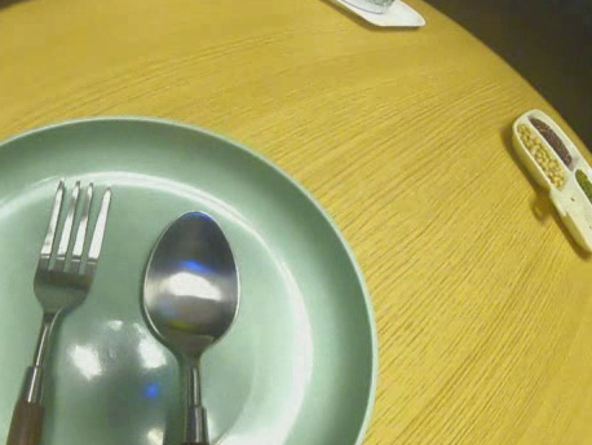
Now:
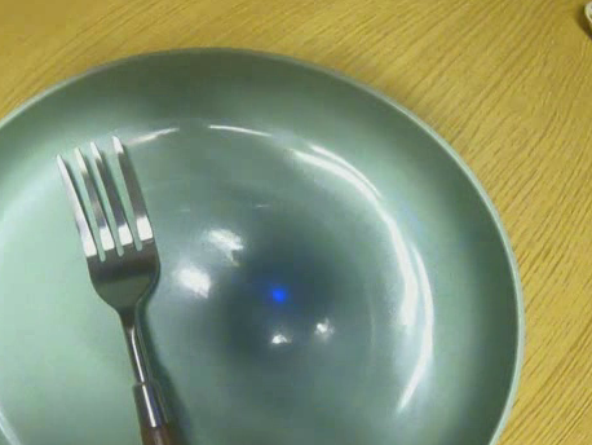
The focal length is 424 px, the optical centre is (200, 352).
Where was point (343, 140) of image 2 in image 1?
[260, 216]
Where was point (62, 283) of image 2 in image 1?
[10, 290]
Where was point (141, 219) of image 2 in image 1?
[94, 243]
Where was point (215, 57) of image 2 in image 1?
[185, 135]
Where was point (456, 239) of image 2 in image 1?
[334, 301]
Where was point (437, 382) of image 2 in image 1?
[304, 421]
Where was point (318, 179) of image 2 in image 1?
[240, 241]
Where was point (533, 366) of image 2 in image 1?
[394, 417]
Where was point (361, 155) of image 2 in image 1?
[271, 230]
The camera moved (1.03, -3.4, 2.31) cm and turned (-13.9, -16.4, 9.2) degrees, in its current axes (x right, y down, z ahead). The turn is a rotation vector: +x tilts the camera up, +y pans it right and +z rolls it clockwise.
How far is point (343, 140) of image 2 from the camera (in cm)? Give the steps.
In image 1: (260, 216)
Lens distortion: too large to triangulate
Depth ≈ 12.2 cm
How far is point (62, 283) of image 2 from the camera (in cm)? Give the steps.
In image 1: (10, 290)
Lens distortion: too large to triangulate
Depth ≈ 14.3 cm
